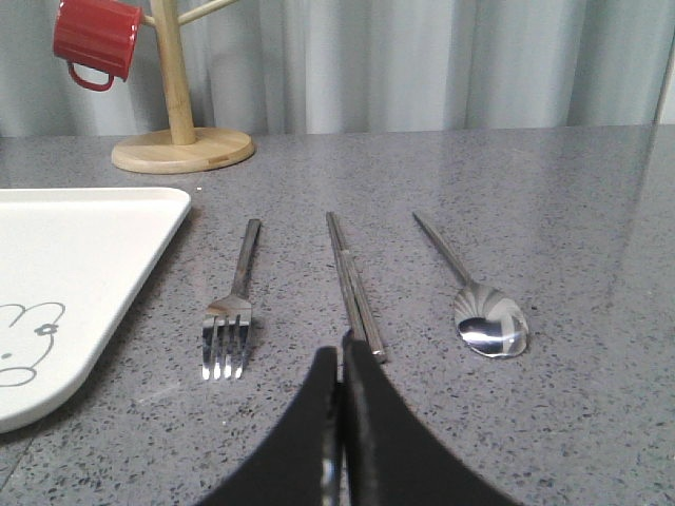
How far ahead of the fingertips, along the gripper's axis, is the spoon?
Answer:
137 mm
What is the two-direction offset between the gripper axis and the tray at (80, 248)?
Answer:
left: 181 mm; down: 62 mm
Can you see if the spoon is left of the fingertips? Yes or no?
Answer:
no
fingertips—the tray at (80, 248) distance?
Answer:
307 mm
